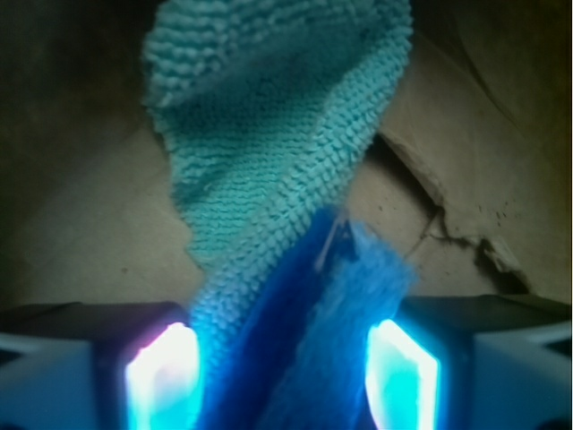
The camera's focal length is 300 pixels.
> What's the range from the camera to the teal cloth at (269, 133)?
About 71mm from the camera.
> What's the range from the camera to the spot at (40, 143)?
About 63mm from the camera.
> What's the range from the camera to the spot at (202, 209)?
About 74mm from the camera.
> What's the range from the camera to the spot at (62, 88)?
About 61mm from the camera.
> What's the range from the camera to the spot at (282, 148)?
About 71mm from the camera.
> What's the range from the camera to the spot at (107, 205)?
About 72mm from the camera.
